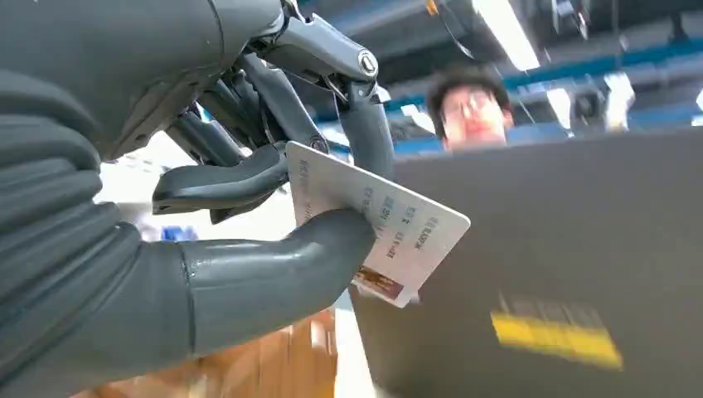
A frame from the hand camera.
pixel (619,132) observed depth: 6.2in.
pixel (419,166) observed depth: 9.0in.
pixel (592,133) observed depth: 6.5in.
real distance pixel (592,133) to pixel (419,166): 3.7in.
